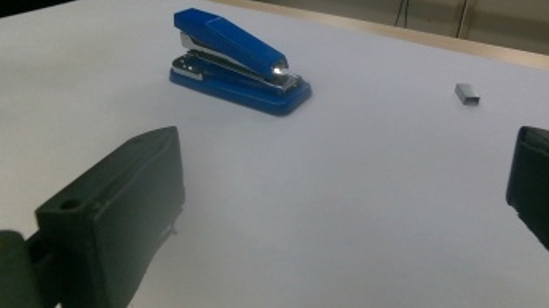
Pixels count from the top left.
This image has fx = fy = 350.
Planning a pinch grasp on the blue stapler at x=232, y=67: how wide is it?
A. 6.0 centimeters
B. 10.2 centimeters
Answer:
A.
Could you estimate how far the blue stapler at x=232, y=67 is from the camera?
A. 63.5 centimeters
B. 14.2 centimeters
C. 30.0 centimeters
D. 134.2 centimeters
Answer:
C.
